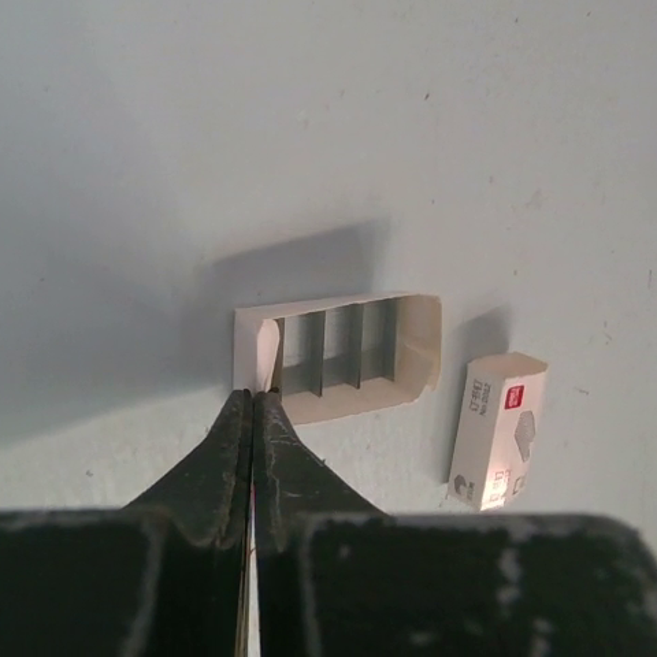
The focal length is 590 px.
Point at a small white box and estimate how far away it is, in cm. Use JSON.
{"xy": [508, 375], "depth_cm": 20.5}
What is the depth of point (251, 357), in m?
0.150
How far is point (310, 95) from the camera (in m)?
0.148
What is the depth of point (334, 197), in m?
0.162
